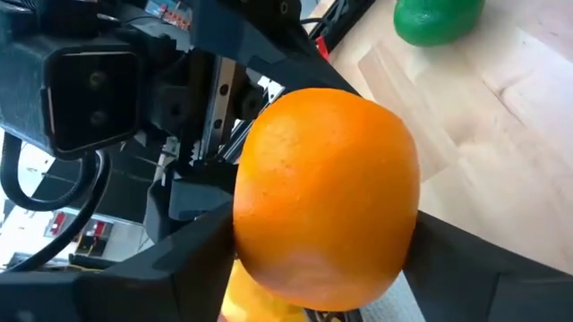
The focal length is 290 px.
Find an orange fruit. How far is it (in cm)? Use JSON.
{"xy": [325, 208], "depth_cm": 8.1}
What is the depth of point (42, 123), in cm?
11.5
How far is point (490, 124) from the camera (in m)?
0.23
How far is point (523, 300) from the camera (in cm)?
5.3
